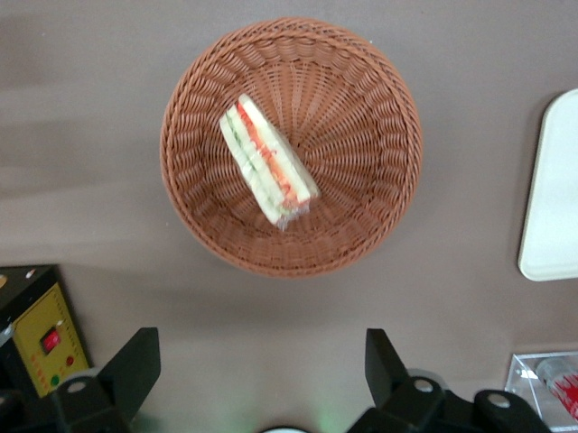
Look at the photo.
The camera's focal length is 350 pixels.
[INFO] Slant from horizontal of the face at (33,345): 89°
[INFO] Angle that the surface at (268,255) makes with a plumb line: 34°
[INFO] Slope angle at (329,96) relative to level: 5°
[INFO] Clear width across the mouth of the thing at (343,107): 27 cm
